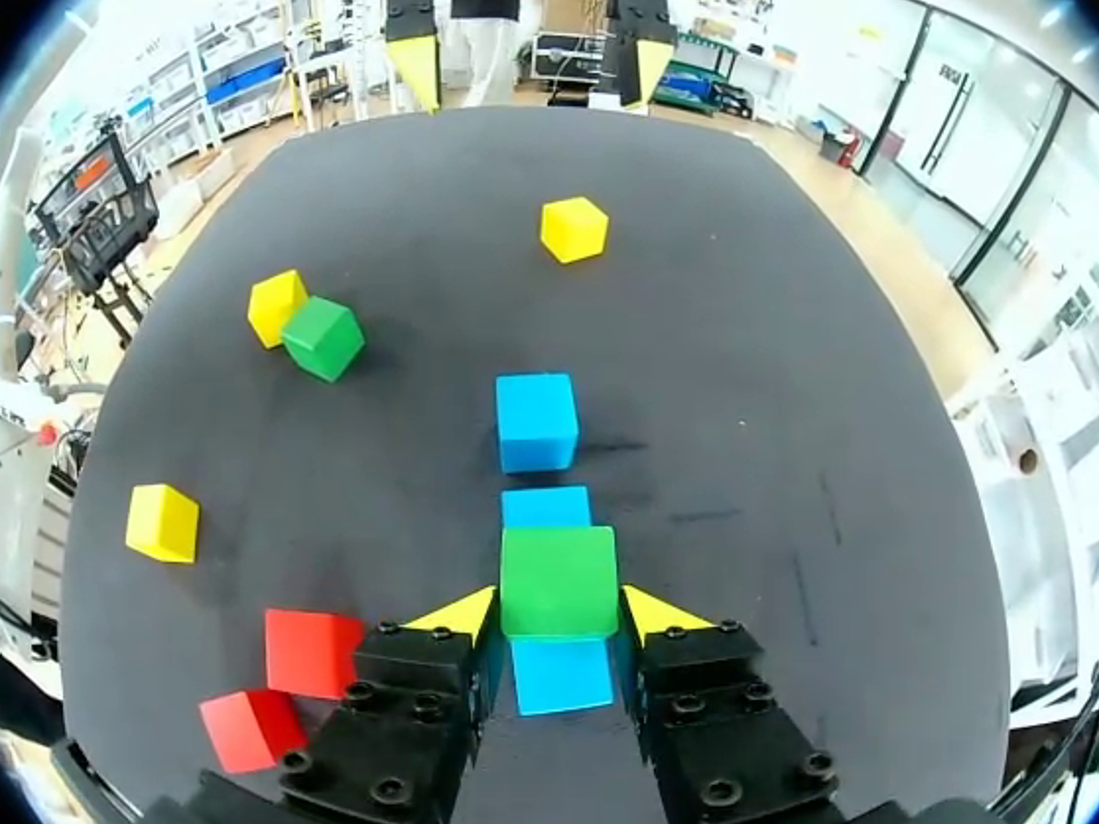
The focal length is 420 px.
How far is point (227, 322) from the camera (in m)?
0.204
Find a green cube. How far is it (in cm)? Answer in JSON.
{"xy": [558, 572], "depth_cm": 10.3}
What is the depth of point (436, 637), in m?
0.072
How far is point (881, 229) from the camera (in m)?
2.203
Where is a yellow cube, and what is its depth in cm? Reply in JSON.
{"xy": [572, 229], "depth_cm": 23.0}
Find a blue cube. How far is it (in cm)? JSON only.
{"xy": [536, 420], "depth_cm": 15.9}
